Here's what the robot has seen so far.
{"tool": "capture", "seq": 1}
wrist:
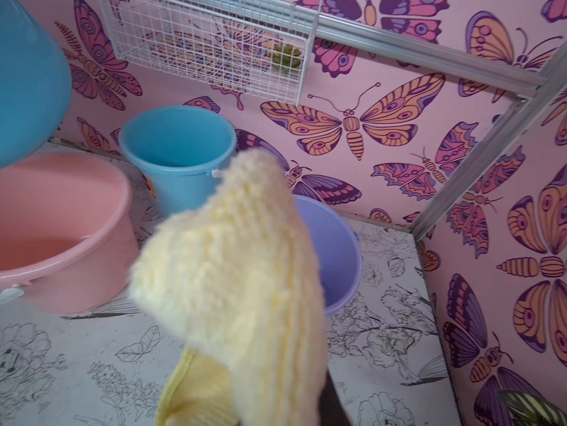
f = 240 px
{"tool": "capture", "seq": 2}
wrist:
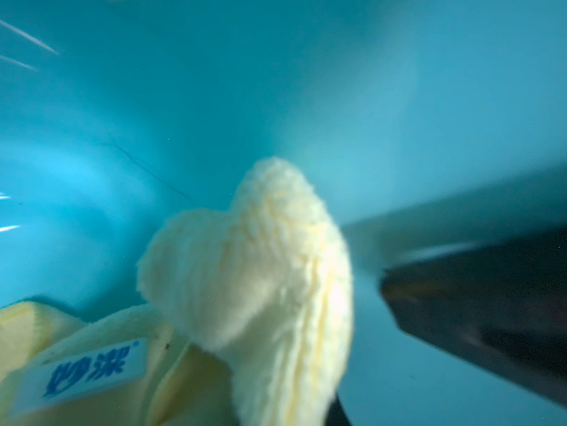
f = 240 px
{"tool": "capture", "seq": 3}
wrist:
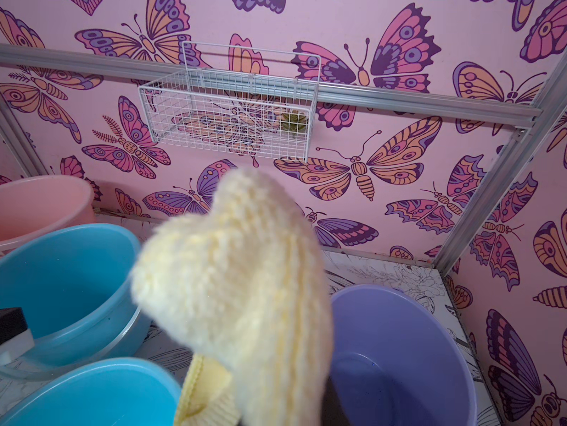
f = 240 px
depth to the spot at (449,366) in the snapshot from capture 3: 332 millimeters
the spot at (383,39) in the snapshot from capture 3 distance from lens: 425 millimeters
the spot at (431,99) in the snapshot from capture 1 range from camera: 473 millimeters
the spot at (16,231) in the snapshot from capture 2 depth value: 118 millimeters
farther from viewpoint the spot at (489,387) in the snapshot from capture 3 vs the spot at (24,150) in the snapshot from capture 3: the spot at (24,150) in the snapshot from capture 3
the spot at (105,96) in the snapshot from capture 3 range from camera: 580 millimeters
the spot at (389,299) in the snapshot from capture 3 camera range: 395 millimeters
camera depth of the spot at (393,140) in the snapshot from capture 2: 50 millimeters
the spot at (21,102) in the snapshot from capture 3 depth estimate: 621 millimeters
